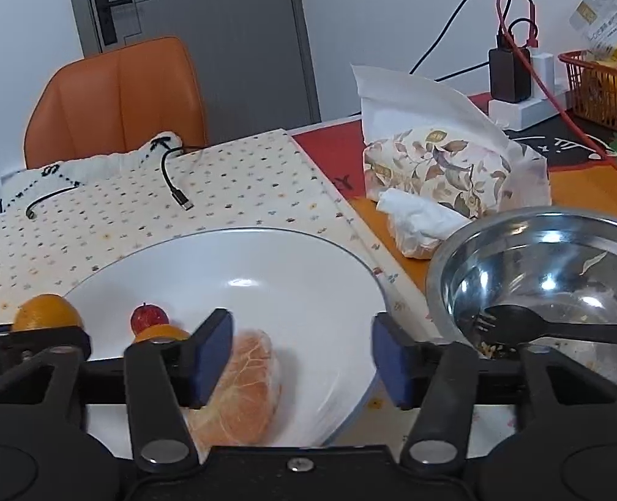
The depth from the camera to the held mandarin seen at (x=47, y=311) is 18.6 centimetres.
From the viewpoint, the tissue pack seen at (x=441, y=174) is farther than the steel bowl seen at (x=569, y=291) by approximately 9.3 centimetres.
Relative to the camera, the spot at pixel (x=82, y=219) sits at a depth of 47.1 centimetres.
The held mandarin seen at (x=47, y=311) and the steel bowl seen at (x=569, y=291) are 26.8 centimetres apart.
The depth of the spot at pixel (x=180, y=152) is 85.4 centimetres.
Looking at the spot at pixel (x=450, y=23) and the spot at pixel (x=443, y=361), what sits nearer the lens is the spot at pixel (x=443, y=361).
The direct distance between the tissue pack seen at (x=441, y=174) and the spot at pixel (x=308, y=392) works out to 18.7 centimetres.
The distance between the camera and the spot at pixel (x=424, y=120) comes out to 33.4 centimetres.
